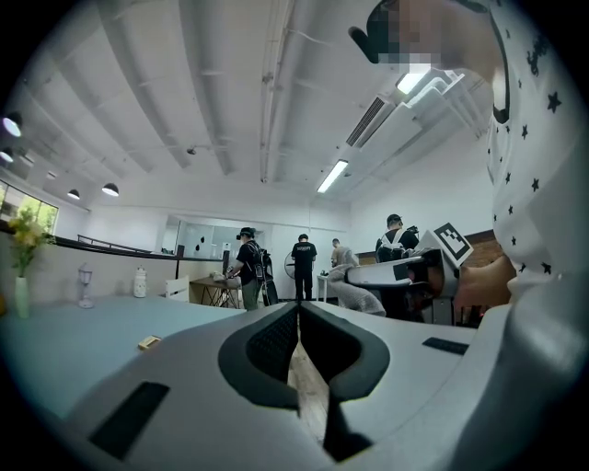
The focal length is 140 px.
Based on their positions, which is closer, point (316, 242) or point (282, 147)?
point (282, 147)

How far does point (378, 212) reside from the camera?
3.395 m

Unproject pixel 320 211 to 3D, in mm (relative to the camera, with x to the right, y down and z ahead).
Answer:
(809, -723, 4376)

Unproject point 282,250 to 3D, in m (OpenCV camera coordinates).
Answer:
(-0.375, 0.480, 3.860)

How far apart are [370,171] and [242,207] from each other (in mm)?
3578

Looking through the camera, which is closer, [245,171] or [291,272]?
[291,272]

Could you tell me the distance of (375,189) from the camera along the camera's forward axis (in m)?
3.578

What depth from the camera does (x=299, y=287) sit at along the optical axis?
294.9 cm

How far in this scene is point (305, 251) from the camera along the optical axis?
9.766ft

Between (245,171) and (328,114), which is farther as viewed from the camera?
(245,171)

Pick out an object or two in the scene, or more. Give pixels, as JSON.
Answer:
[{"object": "calculator", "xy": [149, 343]}]

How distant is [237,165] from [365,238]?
4275mm

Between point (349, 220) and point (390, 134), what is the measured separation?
2929 mm

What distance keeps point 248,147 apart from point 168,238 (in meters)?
4.279

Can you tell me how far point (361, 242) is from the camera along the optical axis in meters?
3.939

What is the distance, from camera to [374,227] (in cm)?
351.2

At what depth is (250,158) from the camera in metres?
3.345

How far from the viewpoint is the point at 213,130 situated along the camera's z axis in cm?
232.1
